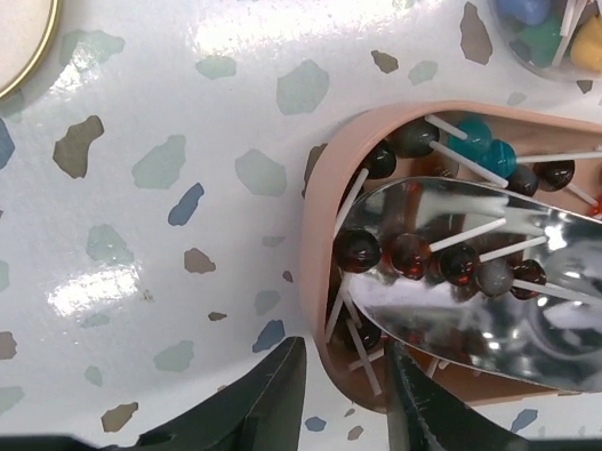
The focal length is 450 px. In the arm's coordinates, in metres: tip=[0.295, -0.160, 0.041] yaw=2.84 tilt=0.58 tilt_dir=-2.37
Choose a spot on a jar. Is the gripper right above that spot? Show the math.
Jar: at (570, 38)
Going straight down, the gripper lands at: (335, 331)
Error right in the picture ≈ 0.079 m
Error up in the picture ≈ 0.098 m
Picture right, in the arm's axes = (cos(yaw), sin(yaw)) = (cos(2.84), sin(2.84)) = (-0.955, 0.297)
Picture up, in the arm's axes = (-sin(yaw), cos(yaw)) = (-0.297, -0.955)
Move = error right × picture right + error up × picture up = 0.079 × (-0.955, 0.297) + 0.098 × (-0.297, -0.955) = (-0.105, -0.070) m
Target = tip + move = (0.295, -0.160) + (-0.105, -0.070) = (0.190, -0.230) m
Distance to move = √((-0.105)² + (-0.070)²) = 0.126 m
Lined up (within 0.02 m)? 0.126 ≥ 0.02, so no
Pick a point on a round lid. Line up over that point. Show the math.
Round lid: at (30, 21)
Going straight down, the gripper lands at: (335, 331)
Error right in the picture ≈ -0.077 m
Error up in the picture ≈ 0.095 m
Picture right, in the arm's axes = (cos(yaw), sin(yaw)) = (cos(2.84), sin(2.84)) = (-0.955, 0.297)
Picture up, in the arm's axes = (-sin(yaw), cos(yaw)) = (-0.297, -0.955)
Move = error right × picture right + error up × picture up = -0.077 × (-0.955, 0.297) + 0.095 × (-0.297, -0.955) = (0.045, -0.114) m
Target = tip + move = (0.295, -0.160) + (0.045, -0.114) = (0.340, -0.274) m
Distance to move = √(0.045² + (-0.114)²) = 0.123 m
Lined up to begin with (within 0.02 m)? 0.123 ≥ 0.02, so no
